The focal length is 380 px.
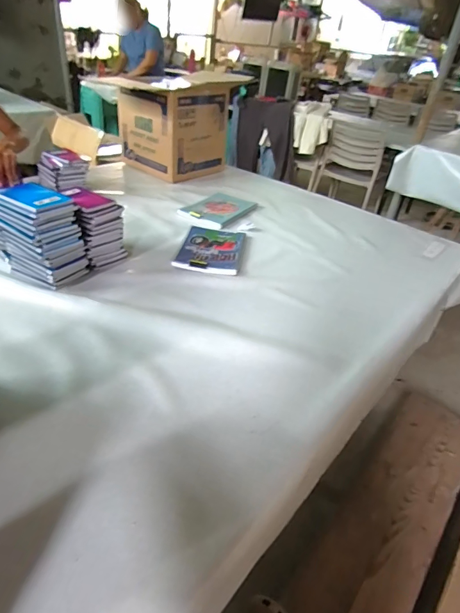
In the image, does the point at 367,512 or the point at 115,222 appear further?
the point at 367,512

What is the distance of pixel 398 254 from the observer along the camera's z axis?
3.367 ft

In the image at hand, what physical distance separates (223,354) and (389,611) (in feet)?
2.567

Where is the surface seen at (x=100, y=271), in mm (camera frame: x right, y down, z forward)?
(-289, -78, 848)

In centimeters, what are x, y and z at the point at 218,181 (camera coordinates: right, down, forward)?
(-4.3, -48.2, 146.6)

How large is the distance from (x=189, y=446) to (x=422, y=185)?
8.029 feet

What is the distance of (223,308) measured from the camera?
758mm

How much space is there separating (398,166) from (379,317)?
6.599 ft

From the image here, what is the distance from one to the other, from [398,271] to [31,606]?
36.01 inches

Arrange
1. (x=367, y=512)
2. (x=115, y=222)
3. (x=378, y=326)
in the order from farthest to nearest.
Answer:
(x=367, y=512)
(x=115, y=222)
(x=378, y=326)

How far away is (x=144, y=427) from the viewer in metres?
0.523

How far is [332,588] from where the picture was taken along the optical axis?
3.038 feet

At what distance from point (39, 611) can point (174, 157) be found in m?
1.236

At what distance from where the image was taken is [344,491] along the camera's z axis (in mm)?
1192

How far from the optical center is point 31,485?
0.438m

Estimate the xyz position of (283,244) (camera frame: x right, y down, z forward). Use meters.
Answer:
(0.144, -0.167, 1.029)

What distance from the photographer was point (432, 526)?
1.057 meters

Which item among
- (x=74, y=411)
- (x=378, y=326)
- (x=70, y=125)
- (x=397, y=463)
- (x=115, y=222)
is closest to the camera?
(x=74, y=411)

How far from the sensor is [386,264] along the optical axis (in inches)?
38.16

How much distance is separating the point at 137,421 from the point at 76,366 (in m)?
0.147

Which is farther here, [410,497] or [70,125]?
[70,125]

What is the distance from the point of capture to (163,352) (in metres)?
0.636

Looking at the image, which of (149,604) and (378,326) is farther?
(378,326)
